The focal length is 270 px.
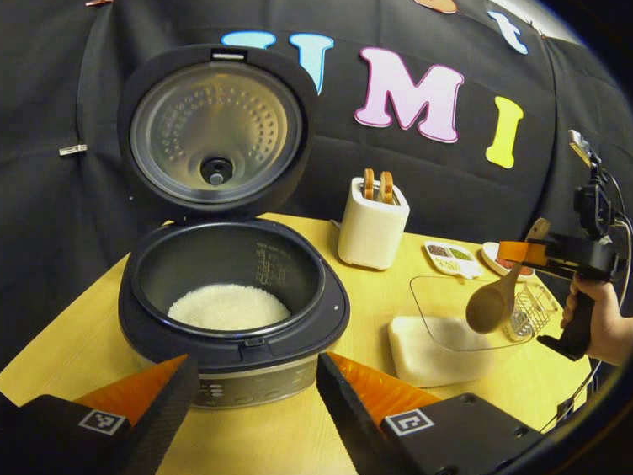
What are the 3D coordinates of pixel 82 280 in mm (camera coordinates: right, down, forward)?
(-834, 184, 689)

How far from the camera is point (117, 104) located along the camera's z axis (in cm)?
61.2

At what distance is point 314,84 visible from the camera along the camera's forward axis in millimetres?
261

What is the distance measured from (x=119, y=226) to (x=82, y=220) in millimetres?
154

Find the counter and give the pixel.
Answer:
[259,459]

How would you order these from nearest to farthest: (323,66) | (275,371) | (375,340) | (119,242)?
(275,371) < (375,340) < (323,66) < (119,242)

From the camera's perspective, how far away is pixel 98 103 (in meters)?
0.58

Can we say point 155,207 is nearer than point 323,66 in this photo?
Yes

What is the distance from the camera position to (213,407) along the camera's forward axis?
0.686 feet

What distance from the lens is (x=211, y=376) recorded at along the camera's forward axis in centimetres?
17.0

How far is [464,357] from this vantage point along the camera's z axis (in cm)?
33.4

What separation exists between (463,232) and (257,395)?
92.1 cm

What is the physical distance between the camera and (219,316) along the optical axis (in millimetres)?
318

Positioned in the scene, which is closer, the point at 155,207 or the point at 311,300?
the point at 311,300

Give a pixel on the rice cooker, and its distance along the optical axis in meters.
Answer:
(233, 307), 0.344 meters

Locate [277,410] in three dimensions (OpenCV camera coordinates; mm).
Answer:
(-34, 231, 254)

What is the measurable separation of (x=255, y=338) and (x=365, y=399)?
0.13 metres

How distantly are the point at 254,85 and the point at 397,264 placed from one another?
1.762 feet

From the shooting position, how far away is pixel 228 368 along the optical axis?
0.560ft
